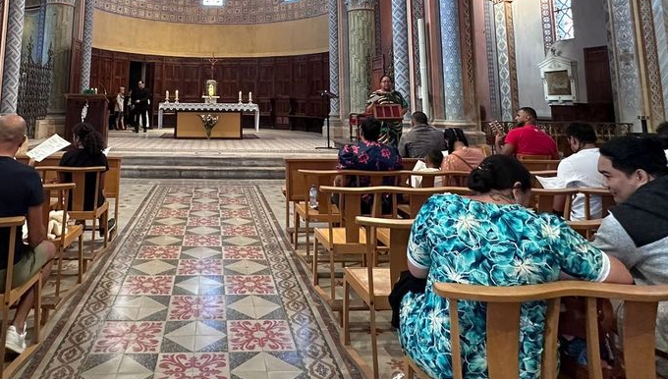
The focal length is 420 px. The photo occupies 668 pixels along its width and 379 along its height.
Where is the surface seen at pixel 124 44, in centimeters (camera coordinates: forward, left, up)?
(1457, 820, 566)

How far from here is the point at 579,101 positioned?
13.7 meters

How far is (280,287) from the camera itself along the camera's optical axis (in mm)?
3376

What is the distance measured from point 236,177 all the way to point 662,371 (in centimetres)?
659

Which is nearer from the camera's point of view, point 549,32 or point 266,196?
point 266,196

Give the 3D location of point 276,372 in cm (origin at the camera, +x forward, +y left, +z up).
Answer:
(231, 33, -93)

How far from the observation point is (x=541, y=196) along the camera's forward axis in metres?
3.65

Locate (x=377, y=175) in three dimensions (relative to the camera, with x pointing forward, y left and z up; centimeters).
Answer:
(358, -30, 14)

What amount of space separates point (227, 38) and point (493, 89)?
32.5ft

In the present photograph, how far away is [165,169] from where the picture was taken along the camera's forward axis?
24.3 ft

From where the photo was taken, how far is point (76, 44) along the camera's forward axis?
10.2m

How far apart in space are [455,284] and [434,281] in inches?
4.6

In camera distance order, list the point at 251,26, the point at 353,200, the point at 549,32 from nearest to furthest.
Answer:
1. the point at 353,200
2. the point at 549,32
3. the point at 251,26

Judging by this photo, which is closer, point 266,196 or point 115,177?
point 115,177

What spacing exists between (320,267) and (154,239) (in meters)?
1.71

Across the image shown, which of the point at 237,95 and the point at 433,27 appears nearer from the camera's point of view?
the point at 433,27

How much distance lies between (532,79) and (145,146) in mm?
11906

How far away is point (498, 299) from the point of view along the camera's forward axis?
1.37 m

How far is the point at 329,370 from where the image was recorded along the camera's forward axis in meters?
2.39

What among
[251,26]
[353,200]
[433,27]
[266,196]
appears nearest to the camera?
[353,200]

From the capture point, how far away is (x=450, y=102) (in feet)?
26.7

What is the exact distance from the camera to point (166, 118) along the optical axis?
16.7m

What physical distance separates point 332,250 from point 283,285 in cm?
67
